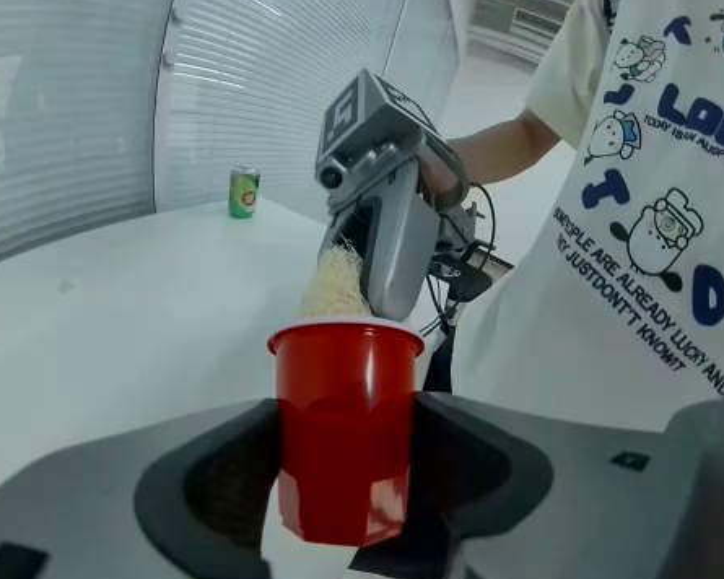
[INFO] the spot at pixel (x=287, y=191) depth estimate: 83 centimeters.
[INFO] closer: the spot at pixel (x=114, y=275) or the spot at pixel (x=428, y=57): The spot at pixel (x=114, y=275).
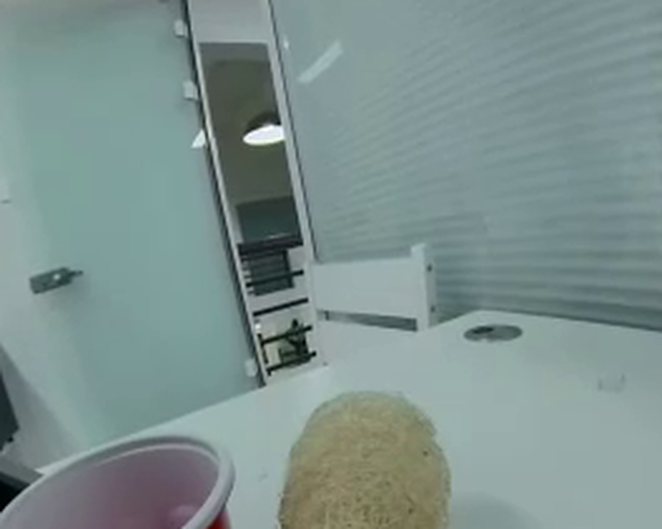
[INFO] the brush at (x=359, y=492) depth estimate: 9 centimeters.
[INFO] closer: the spot at pixel (x=477, y=387) or the spot at pixel (x=191, y=272): The spot at pixel (x=477, y=387).
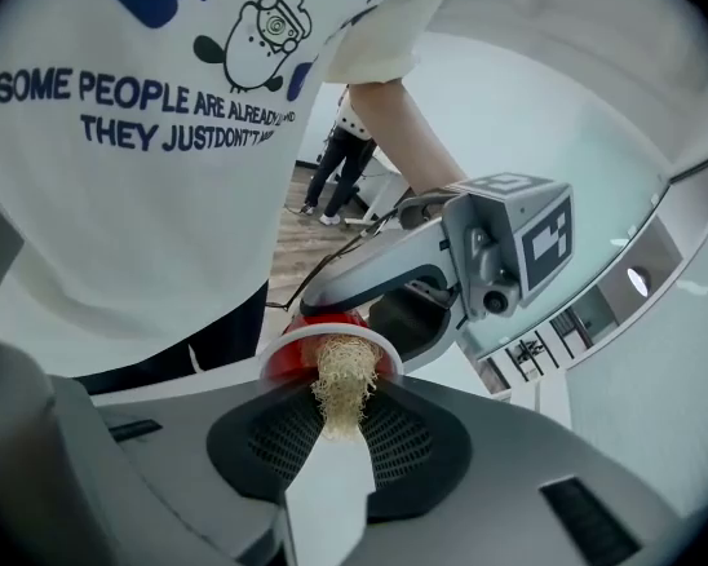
[INFO] the spot at pixel (x=490, y=324) depth estimate: 155 centimeters.
[INFO] closer: the spot at pixel (x=479, y=425) or the spot at pixel (x=461, y=274): The spot at pixel (x=479, y=425).
